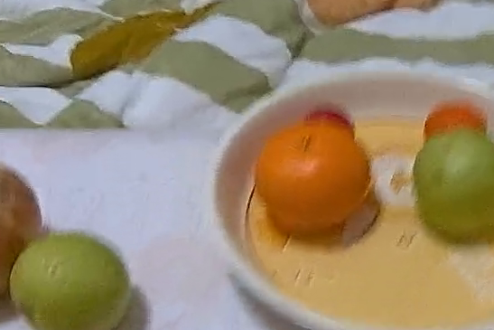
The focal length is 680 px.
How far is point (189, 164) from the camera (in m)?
0.40
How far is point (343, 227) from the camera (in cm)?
34.7
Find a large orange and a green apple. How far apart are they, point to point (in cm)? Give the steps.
Large orange: at (312, 169), depth: about 32.2 cm
Green apple: at (463, 181), depth: about 31.3 cm
Offset in the image plane: about 7.2 cm
Depth offset = 32.2 - 31.3 = 0.9 cm
Total distance = sqrt(offset in the image plane^2 + depth offset^2) = sqrt(7.2^2 + 0.9^2) = 7.3 cm
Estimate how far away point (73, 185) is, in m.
0.39
